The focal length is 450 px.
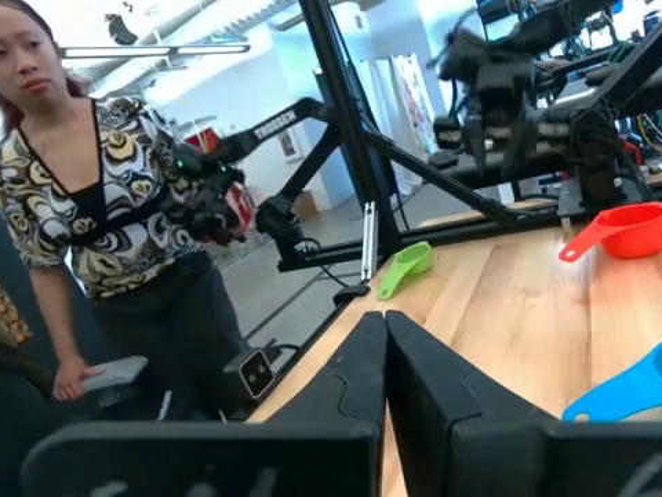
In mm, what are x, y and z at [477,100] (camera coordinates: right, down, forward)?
(198, -199, 590)

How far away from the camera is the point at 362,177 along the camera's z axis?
811mm

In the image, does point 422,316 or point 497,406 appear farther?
point 422,316

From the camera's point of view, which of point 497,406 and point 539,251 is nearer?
point 497,406

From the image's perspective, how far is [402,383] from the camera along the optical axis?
8.3 centimetres

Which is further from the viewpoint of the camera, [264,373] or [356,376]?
[264,373]

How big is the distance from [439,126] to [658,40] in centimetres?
29.6

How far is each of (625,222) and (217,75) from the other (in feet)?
16.705

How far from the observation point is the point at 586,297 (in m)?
0.466

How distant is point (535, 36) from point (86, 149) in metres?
0.875

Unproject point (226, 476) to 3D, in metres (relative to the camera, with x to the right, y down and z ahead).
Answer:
(-0.008, 0.018, 0.035)

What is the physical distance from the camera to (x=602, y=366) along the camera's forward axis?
36.3 centimetres

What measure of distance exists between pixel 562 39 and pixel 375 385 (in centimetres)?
68.4

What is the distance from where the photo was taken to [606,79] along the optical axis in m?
0.613

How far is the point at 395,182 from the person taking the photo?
2.775ft

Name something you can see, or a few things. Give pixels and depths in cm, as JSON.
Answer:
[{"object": "person", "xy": [88, 207], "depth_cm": 95.1}]

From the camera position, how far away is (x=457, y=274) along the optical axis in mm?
642

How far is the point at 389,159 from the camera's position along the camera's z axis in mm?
821
